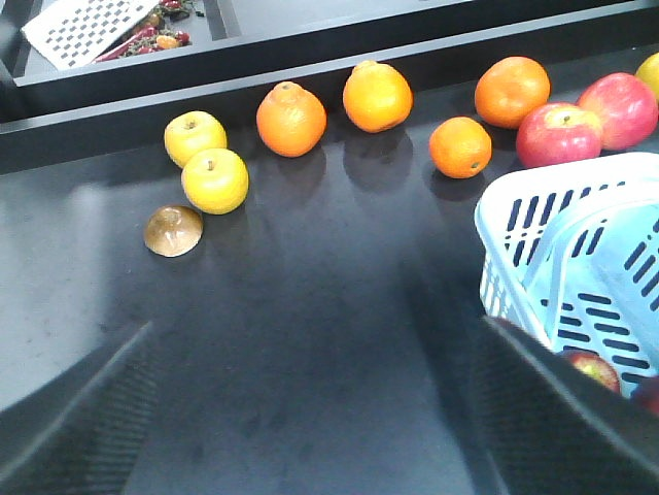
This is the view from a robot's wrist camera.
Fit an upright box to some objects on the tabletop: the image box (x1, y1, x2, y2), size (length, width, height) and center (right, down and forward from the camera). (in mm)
- yellow apple: [181, 148, 249, 214]; [78, 63, 66]; [-139, -74, 637] mm
- orange fruit: [429, 117, 492, 178]; [69, 56, 70]; [163, -115, 645] mm
- brown mushroom: [144, 204, 203, 257]; [66, 57, 27]; [-191, -18, 625] mm

